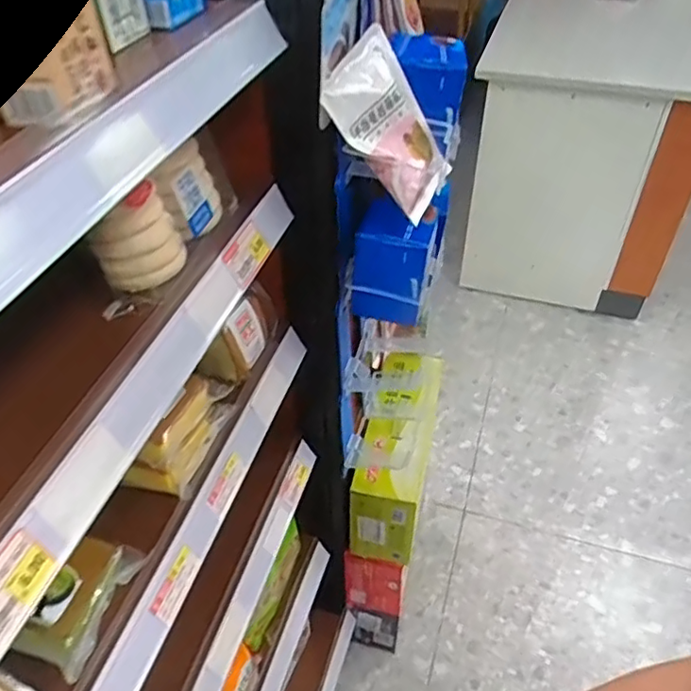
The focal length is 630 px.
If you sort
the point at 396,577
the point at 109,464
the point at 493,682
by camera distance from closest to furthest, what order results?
the point at 109,464, the point at 396,577, the point at 493,682

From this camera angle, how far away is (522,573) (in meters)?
1.626

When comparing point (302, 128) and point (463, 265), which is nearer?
point (302, 128)

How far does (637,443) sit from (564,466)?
26.0cm

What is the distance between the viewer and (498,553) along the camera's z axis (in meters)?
1.660

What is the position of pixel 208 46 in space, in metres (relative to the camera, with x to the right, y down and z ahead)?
(-0.102, -0.222, 0.468)

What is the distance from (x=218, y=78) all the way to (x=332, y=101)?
123mm

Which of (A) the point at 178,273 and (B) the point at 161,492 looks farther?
(B) the point at 161,492

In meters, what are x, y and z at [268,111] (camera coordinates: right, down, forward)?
(-0.079, -0.240, 0.646)

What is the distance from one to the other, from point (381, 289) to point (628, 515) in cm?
139.2

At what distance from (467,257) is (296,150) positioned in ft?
7.059

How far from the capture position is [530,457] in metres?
1.941

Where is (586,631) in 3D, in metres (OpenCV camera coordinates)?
(0.581, 0.688, 1.519)

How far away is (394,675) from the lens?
1441 mm

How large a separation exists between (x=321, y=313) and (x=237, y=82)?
0.345 m

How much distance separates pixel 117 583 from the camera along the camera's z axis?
528mm

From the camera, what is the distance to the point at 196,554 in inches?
23.66

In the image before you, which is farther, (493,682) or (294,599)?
(493,682)

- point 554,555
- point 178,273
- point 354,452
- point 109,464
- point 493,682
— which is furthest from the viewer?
point 554,555

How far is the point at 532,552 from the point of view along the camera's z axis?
5.439ft

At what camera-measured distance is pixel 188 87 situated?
0.443m

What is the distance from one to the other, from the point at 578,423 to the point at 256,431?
158.1 centimetres

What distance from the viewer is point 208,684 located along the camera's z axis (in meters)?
0.727
